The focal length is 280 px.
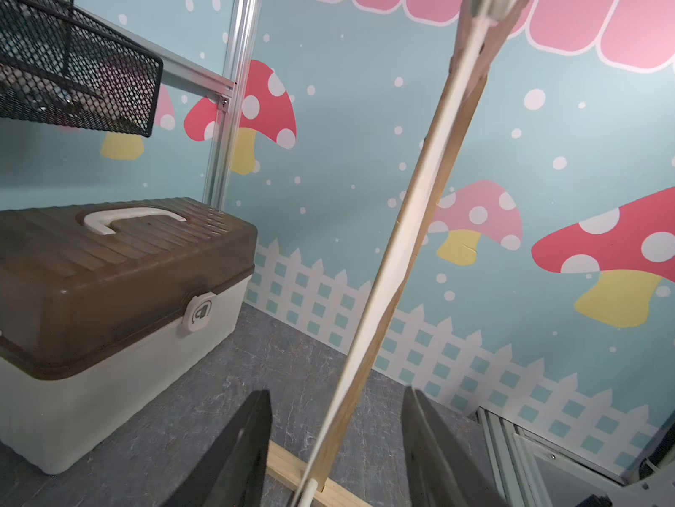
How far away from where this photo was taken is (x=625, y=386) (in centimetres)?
53.1

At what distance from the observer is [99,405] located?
30.3 cm

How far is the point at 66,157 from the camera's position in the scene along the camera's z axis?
40.0 centimetres

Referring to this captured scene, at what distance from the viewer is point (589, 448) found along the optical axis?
57.4cm

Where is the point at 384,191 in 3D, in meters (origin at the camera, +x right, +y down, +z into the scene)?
(0.098, -0.120, 0.580)

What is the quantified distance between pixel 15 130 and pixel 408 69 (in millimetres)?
588

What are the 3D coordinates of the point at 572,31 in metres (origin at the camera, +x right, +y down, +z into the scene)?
(0.366, -0.324, 0.436)

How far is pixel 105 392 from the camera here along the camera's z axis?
30.0 centimetres

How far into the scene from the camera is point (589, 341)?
0.531 meters

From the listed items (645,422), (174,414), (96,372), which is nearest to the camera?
(96,372)

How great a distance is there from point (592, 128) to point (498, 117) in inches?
5.58

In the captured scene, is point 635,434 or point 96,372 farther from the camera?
point 635,434

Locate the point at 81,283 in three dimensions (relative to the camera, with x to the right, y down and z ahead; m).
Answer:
(-0.225, 0.024, 0.245)

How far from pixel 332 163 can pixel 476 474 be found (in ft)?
1.910

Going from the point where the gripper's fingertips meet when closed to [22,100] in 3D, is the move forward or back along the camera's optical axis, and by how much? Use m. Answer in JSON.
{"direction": "forward", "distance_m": 0.124}

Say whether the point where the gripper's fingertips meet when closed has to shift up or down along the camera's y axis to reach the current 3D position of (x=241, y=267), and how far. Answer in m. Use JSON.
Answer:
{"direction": "up", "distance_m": 0.026}

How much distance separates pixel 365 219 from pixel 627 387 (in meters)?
0.563

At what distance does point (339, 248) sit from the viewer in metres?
0.637

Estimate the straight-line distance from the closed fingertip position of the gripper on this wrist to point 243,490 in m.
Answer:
0.033

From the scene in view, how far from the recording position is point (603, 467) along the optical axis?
574 millimetres

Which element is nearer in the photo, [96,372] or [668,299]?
[96,372]

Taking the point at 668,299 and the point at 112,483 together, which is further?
the point at 668,299

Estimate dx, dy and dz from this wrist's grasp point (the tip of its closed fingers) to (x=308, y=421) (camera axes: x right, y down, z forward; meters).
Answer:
(-0.045, 0.200, 0.357)

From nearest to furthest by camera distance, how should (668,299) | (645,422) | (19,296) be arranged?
(19,296), (668,299), (645,422)

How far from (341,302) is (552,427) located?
48.7 centimetres

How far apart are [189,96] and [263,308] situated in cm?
47.5

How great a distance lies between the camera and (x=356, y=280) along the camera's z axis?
641 mm
